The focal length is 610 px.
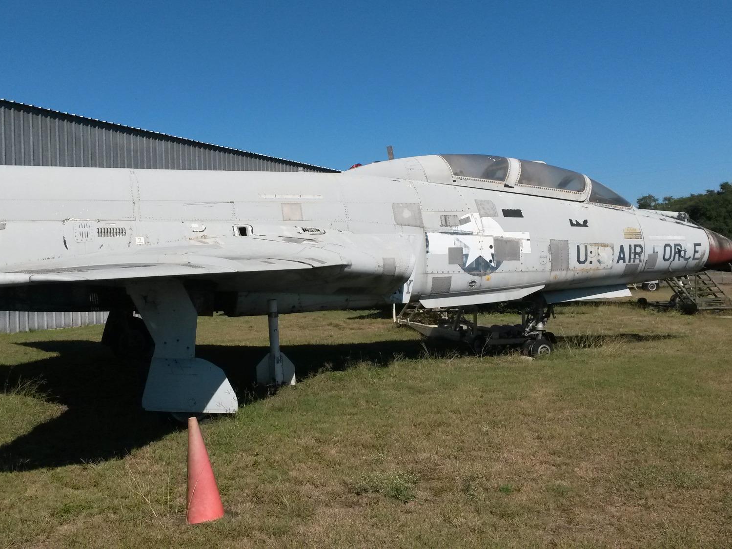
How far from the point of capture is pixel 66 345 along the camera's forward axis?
41.0 feet

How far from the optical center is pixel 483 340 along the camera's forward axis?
11.1 metres

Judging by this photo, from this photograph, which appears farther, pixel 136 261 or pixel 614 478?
pixel 136 261

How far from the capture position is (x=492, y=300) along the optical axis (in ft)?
32.1

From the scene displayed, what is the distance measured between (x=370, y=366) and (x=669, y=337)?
22.0ft

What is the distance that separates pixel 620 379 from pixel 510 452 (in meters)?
3.41

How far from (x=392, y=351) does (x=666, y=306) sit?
12.5m

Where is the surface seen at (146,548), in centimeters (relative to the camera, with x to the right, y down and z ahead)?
(-134, 166, 363)

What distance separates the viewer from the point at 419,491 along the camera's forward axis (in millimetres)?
4573

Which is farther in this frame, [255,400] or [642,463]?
[255,400]

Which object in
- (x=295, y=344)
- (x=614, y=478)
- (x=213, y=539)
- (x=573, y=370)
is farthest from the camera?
(x=295, y=344)

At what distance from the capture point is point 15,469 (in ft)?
16.6

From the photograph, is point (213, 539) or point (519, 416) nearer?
point (213, 539)

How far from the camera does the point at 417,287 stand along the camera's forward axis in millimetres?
8924

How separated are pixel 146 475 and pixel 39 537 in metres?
1.10

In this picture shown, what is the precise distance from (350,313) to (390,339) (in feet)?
22.7

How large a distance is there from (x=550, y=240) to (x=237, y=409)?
5.85m

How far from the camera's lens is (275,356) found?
25.7ft

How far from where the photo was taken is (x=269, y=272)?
6607mm

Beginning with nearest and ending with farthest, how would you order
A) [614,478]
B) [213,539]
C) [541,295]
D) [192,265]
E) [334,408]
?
1. [213,539]
2. [614,478]
3. [192,265]
4. [334,408]
5. [541,295]

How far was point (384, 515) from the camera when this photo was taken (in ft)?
13.5

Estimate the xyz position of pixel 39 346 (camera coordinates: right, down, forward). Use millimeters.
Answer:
(-6772, 1502, 12251)

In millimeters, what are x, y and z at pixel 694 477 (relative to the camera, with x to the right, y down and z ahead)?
(2435, 1513, 4729)
